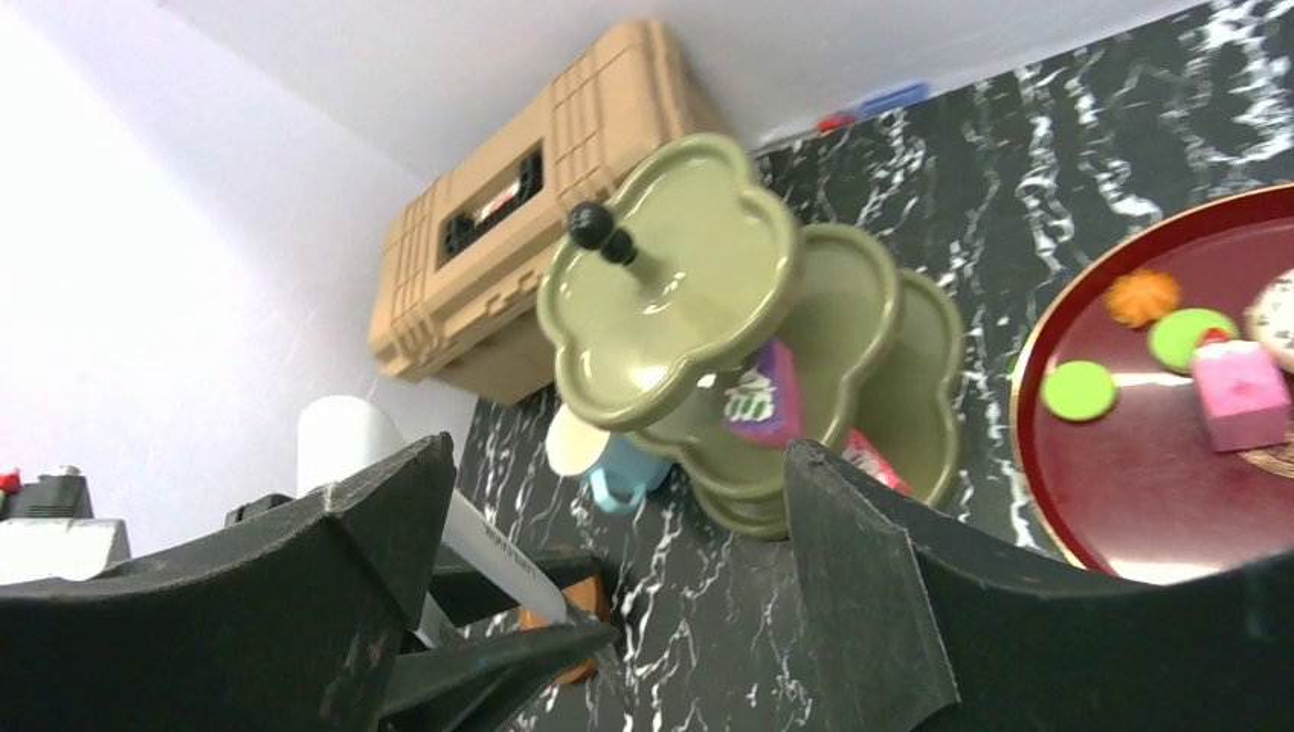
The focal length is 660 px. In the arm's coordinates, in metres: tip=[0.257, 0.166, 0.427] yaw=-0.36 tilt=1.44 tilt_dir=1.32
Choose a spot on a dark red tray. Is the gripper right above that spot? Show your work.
Dark red tray: at (1162, 510)
Going straight down, the gripper lands at: (1042, 642)
Offset right in the image ~ 0.089 m
Offset up in the image ~ 0.069 m
Image right, in the arm's axes = (cos(yaw), sin(yaw)) = (cos(-0.36), sin(-0.36)) = (0.936, -0.352)
Image up, in the arm's axes = (-sin(yaw), cos(yaw)) = (0.352, 0.936)
Move = offset right * image right + offset up * image up = 0.089 * (0.936, -0.352) + 0.069 * (0.352, 0.936) = (0.108, 0.033) m
Goal = tip + move = (0.257, 0.166) + (0.108, 0.033) = (0.365, 0.199) m
Length of the move = sqrt(0.108**2 + 0.033**2) = 0.113 m
Lined up (within 0.02 m)? 0.113 >= 0.02, so no
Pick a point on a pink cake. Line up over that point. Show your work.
Pink cake: at (1242, 388)
Going straight down, the gripper lands at: (1042, 642)
Offset right in the image ~ 0.146 m
Offset up in the image ~ 0.112 m
Image right, in the arm's axes = (cos(yaw), sin(yaw)) = (cos(-0.36), sin(-0.36)) = (0.936, -0.352)
Image up, in the arm's axes = (-sin(yaw), cos(yaw)) = (0.352, 0.936)
Move = offset right * image right + offset up * image up = 0.146 * (0.936, -0.352) + 0.112 * (0.352, 0.936) = (0.176, 0.053) m
Goal = tip + move = (0.257, 0.166) + (0.176, 0.053) = (0.433, 0.219) m
Length of the move = sqrt(0.176**2 + 0.053**2) = 0.184 m
Lined up before moving (within 0.02 m)? 0.184 >= 0.02, so no
